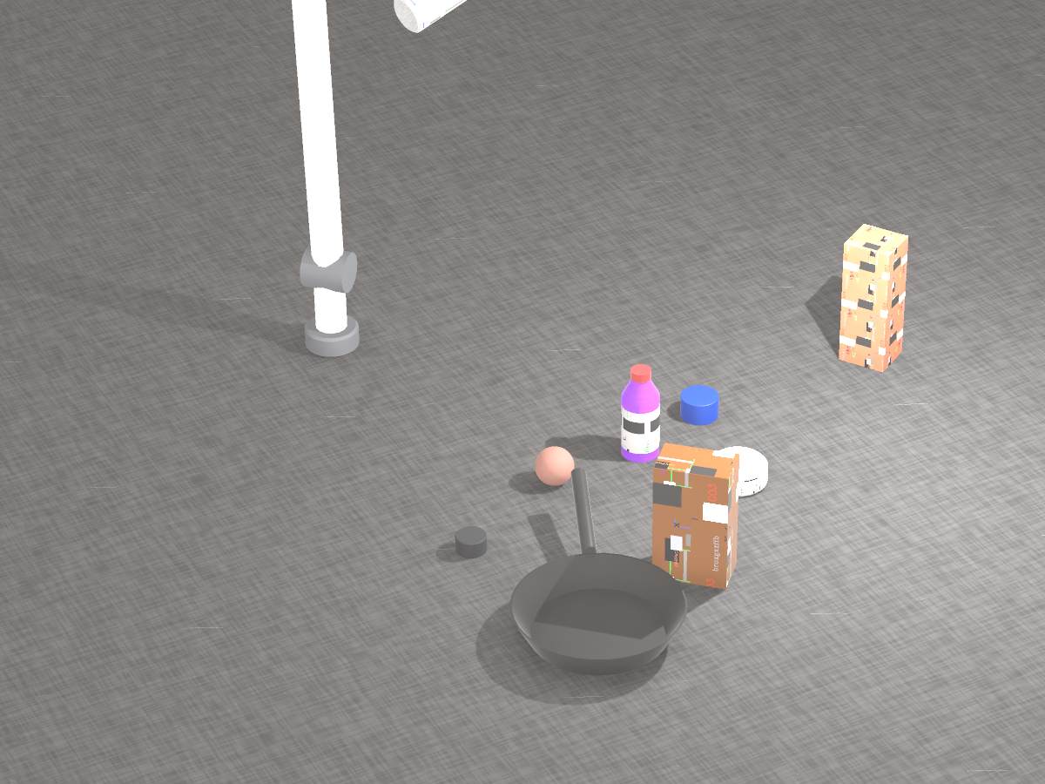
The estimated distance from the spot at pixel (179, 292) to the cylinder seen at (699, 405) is 89 centimeters.
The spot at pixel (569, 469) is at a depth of 494 centimeters.
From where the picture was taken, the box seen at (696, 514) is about 470 centimeters away.
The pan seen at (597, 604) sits 472 centimeters from the camera.
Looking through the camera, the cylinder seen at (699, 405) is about 508 centimeters away.
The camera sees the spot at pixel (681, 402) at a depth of 510 centimeters.
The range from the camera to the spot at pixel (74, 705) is 456 centimeters.
